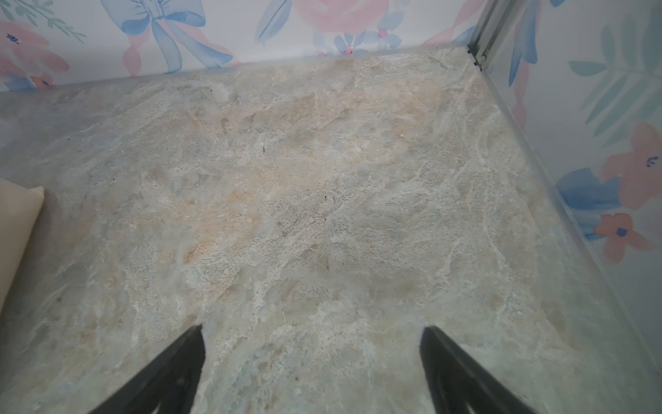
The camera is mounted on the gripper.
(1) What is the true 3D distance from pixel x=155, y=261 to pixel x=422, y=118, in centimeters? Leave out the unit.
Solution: 35.3
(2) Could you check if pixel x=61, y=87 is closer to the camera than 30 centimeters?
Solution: no
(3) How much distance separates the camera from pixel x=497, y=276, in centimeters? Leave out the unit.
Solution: 21.3
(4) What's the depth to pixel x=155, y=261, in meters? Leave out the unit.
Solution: 0.246
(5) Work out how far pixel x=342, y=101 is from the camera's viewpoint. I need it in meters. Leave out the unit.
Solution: 0.327
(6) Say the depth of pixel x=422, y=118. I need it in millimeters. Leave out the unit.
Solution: 302
